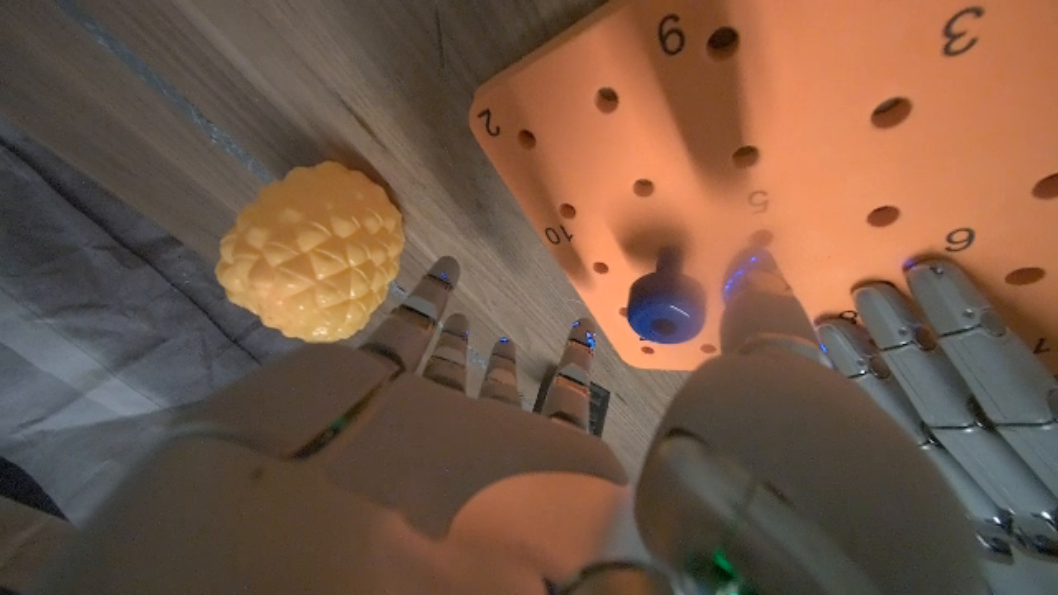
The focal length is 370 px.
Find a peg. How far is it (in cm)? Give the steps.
Pixel: (665, 306)
Edges: (645, 275), (686, 340)
Size in the image = sqrt((686 - 645)**2 + (340 - 275)**2) = 77 px
Actual size ~ 3.2 cm
Distance = focal length * actual size / size in the image = 370 * 3.2 / 77 = 15.4 cm
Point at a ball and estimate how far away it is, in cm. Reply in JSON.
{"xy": [314, 248], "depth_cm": 18.0}
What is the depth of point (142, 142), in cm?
27.8
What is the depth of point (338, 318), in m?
0.195
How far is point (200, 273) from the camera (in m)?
0.419
